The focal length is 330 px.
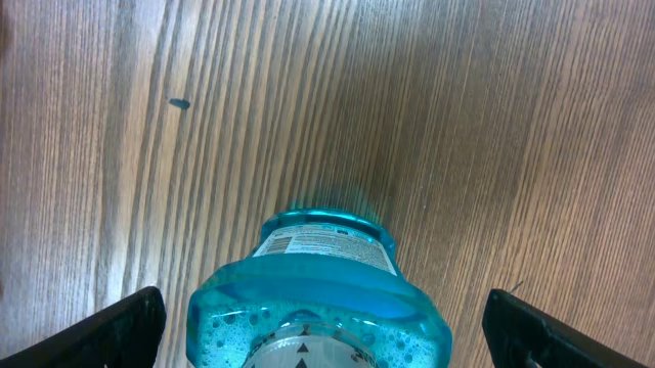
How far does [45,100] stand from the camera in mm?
217

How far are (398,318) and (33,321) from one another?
0.912 ft

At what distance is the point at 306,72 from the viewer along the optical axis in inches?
8.17

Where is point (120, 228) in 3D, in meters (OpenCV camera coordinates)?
(-0.139, 0.031, 0.224)

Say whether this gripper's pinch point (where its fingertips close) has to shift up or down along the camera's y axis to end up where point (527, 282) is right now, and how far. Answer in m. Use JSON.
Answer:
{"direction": "down", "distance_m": 0.031}

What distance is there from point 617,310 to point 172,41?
338 mm

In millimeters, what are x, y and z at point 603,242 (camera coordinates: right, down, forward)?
(180, 38, 212)

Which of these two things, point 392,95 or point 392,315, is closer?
point 392,315

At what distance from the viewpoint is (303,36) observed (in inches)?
8.08

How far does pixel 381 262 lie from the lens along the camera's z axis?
0.131m

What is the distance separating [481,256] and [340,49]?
0.527 feet

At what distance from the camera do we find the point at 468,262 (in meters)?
0.217

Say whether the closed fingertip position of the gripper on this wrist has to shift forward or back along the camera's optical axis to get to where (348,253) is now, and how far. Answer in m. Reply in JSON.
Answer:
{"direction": "forward", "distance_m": 0.032}

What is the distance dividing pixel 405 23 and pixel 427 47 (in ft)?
0.065

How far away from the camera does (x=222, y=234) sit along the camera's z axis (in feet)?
0.726

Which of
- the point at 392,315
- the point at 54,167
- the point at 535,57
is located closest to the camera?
the point at 392,315

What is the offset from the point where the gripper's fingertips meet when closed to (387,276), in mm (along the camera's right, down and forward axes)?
(21, -5, 13)

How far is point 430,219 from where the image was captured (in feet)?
0.704

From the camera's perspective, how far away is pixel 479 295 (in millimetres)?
219

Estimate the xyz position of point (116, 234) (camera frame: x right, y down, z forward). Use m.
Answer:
(-0.142, 0.035, 0.225)

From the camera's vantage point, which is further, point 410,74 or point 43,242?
point 43,242

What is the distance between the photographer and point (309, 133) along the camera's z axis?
212mm

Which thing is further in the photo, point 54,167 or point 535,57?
point 54,167

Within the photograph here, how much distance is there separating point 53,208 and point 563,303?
1.145 feet

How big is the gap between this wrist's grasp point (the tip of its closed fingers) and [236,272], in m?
0.028

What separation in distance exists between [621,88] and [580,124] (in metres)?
0.031

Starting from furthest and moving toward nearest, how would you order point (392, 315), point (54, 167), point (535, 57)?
point (54, 167) → point (535, 57) → point (392, 315)
